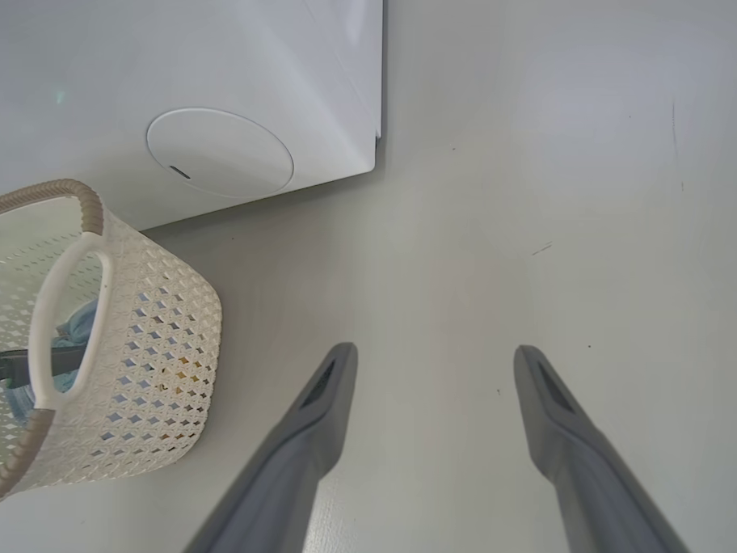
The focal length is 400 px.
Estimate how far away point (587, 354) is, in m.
0.256
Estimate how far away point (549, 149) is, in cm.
31.4
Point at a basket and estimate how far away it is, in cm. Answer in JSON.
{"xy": [108, 429], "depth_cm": 24.6}
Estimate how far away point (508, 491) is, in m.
0.245
